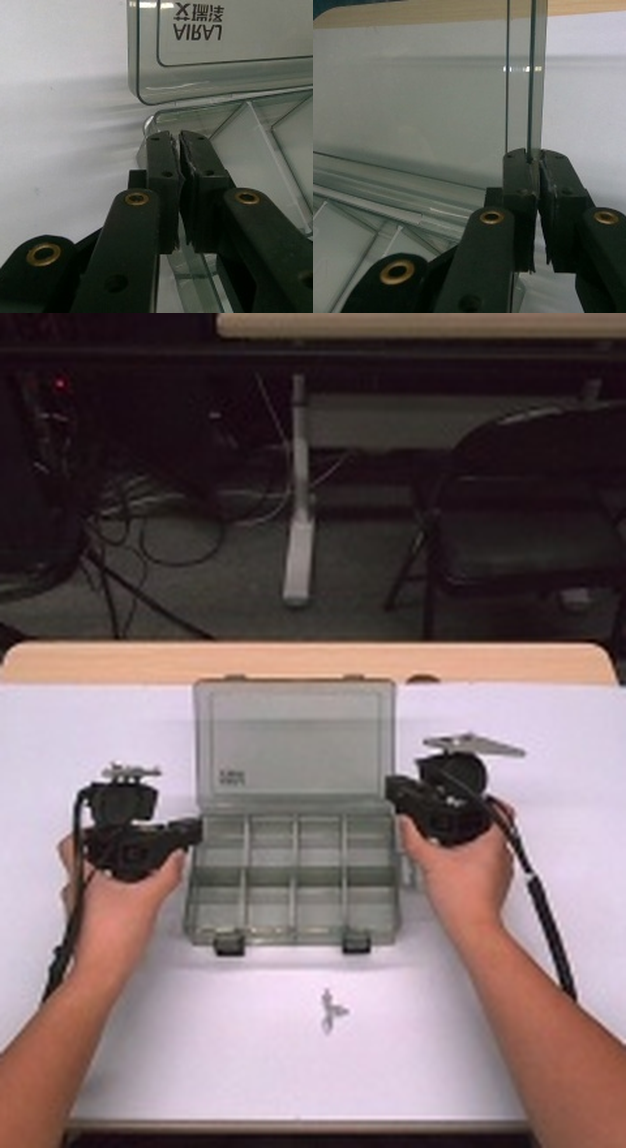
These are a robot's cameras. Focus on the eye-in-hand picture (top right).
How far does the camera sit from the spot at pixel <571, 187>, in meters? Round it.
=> The spot at pixel <571, 187> sits about 0.07 meters away.
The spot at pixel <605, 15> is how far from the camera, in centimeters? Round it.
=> Approximately 22 centimeters.
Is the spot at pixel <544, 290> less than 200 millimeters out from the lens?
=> Yes
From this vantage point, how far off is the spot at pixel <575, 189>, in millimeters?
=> Close to 72 millimeters.
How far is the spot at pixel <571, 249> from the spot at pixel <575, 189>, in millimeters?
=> Close to 16 millimeters.
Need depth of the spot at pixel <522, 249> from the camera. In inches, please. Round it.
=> 3 inches.
